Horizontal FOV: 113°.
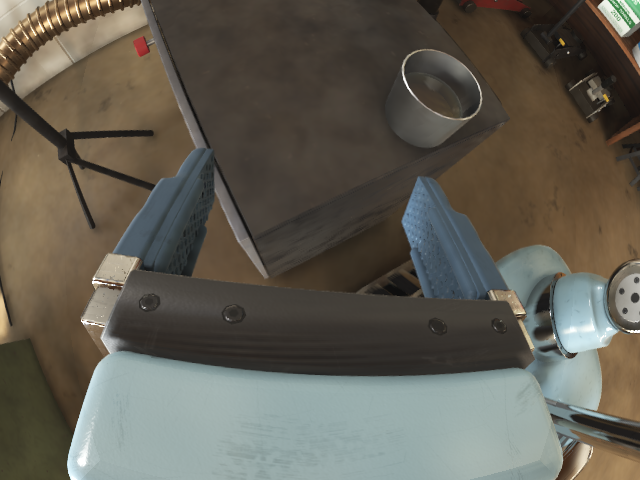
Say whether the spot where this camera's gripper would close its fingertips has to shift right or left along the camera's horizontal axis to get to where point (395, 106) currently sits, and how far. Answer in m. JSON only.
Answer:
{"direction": "right", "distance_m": 0.080}

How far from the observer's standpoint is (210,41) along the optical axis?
337 mm

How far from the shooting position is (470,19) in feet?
3.977

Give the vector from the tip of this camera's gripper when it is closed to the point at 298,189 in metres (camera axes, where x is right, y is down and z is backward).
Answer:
(-0.019, -0.024, -0.163)

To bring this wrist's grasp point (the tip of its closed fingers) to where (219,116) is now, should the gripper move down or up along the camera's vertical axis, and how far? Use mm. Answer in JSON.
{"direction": "up", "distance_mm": 106}

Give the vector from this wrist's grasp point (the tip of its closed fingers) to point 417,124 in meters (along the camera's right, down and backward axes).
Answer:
(0.100, -0.090, -0.149)

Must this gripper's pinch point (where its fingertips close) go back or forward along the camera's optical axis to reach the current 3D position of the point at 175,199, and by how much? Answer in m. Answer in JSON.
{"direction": "back", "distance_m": 0.049}

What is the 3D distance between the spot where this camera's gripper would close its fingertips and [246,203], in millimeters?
169

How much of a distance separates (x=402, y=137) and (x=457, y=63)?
0.347 feet

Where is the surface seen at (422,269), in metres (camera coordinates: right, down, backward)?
(0.043, 0.012, -0.131)

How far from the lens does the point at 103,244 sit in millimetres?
839

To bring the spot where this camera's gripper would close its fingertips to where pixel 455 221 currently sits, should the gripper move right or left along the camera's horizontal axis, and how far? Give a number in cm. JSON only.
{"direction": "right", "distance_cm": 5.6}

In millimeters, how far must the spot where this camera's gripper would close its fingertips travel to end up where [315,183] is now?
169

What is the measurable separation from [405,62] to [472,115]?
8.3 centimetres

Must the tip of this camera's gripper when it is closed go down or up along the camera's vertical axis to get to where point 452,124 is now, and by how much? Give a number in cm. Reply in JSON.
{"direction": "up", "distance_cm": 8.6}

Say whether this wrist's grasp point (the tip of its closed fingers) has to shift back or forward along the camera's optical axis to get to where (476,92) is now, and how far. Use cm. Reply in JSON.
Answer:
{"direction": "forward", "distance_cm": 13.9}

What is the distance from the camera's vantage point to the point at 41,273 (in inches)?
31.07

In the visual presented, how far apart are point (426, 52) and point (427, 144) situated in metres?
0.102

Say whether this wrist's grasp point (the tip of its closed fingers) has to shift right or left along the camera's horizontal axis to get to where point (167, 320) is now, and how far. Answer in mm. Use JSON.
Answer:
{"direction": "left", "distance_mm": 27}

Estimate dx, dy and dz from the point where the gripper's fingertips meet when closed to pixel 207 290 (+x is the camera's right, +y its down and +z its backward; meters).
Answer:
(-0.021, 0.036, 0.087)
